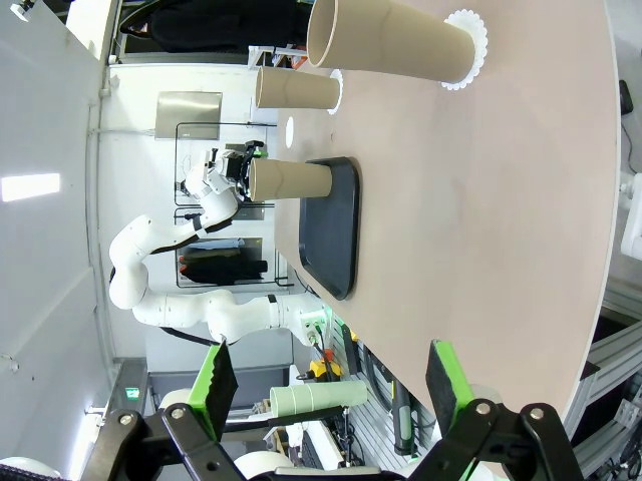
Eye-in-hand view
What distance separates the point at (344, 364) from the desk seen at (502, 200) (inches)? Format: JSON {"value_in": 34.2}
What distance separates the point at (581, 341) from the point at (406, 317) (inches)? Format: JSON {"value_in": 10.4}
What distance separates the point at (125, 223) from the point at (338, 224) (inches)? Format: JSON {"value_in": 162.9}
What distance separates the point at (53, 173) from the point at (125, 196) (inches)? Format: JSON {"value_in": 55.3}
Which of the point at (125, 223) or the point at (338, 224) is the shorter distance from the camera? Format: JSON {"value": "point at (338, 224)"}
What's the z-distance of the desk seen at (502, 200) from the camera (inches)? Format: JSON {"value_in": 12.0}
